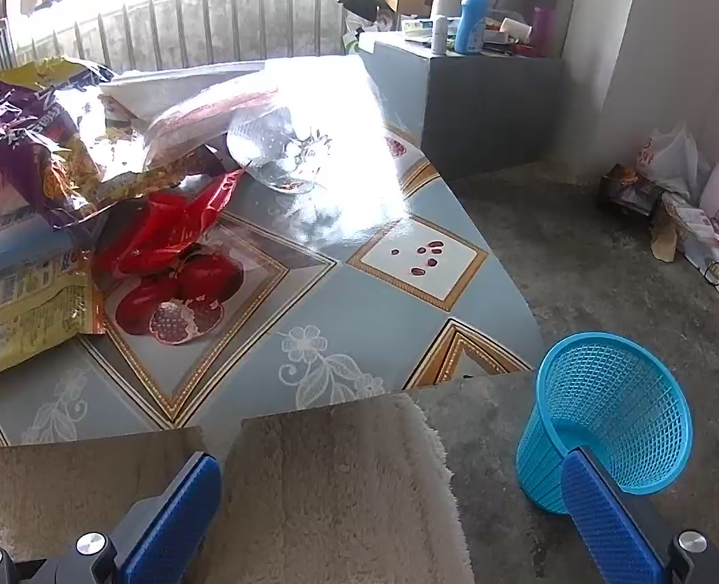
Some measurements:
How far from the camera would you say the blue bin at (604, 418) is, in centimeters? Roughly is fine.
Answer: 60 centimeters
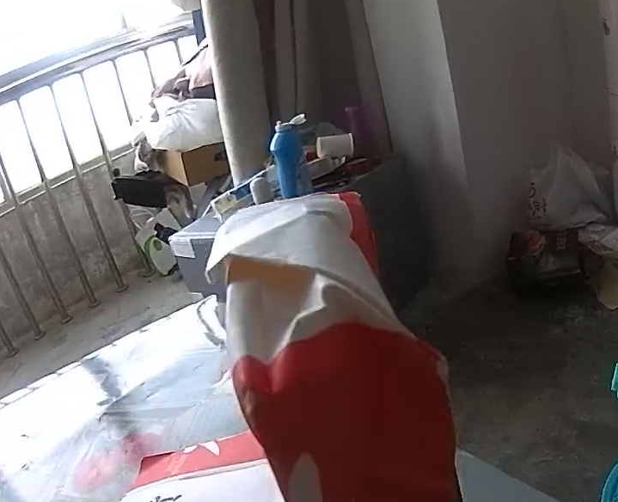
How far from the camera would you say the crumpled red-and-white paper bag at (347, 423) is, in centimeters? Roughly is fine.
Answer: 7 centimeters
